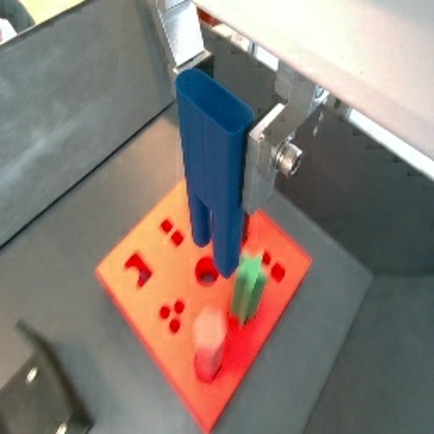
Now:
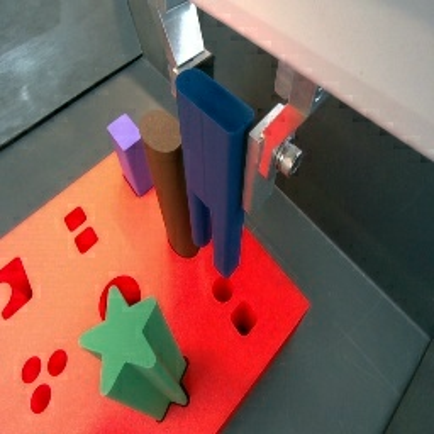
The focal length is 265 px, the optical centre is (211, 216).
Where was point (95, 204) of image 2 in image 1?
[177, 216]
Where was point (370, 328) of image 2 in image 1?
[343, 275]
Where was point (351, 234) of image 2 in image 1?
[330, 222]
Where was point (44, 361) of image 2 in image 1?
[171, 308]
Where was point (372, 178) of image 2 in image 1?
[340, 190]
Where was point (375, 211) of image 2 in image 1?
[343, 208]
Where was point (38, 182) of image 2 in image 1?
[116, 203]
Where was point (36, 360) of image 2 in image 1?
[166, 308]
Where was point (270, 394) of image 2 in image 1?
[291, 316]
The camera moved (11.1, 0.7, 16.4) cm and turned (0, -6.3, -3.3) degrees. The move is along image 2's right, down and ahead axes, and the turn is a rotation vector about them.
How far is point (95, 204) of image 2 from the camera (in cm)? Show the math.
Match in image 1: (177, 216)
Lens distortion: small
With the camera's turn undone = (177, 216) rotated by (0, 6.3, 3.3) degrees = (206, 215)
Disparity in x = 206 - 95 = 111 px
Pixels from centre = 206 - 211 = -5 px
Depth = (focal length × move right - pixels from centre × move ahead) / disparity = (265 × 11.1 - (-5) × 16.4) / 111 = (2941.5 - (-82)) / 111 = 3023.5 / 111 = 27.2 cm
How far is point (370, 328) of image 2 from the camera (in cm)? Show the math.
Match in image 1: (343, 275)
Lens distortion: small, but non-square pixels can throw off triangulation
Depth by eye ≈ 25.2 cm
